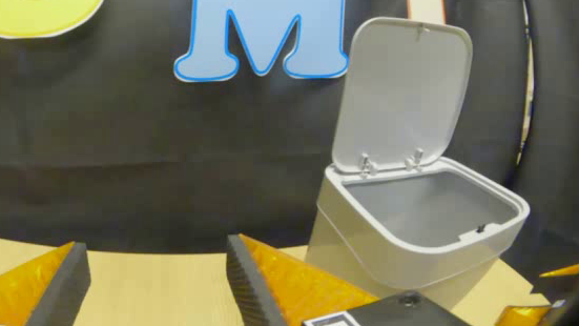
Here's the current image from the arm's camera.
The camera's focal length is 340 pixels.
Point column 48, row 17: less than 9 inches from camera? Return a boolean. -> false
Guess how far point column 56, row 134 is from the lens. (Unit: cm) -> 50.1 centimetres from the camera.
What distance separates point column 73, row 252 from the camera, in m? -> Depth: 0.120 metres.
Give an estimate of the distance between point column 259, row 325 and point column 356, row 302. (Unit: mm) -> Best guess: 33 millimetres.
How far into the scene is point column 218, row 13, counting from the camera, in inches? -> About 21.7 inches.
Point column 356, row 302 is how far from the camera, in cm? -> It's 10.8 centimetres away.
